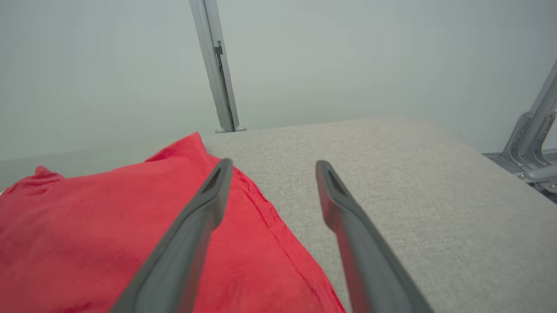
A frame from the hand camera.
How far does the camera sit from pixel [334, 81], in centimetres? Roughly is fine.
63 cm
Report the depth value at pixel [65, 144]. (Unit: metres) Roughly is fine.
0.71 m
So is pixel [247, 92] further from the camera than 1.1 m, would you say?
No
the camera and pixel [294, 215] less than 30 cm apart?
Yes
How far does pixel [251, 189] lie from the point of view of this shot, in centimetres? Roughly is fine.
24 cm
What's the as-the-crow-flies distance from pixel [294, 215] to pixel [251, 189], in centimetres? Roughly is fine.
6 cm
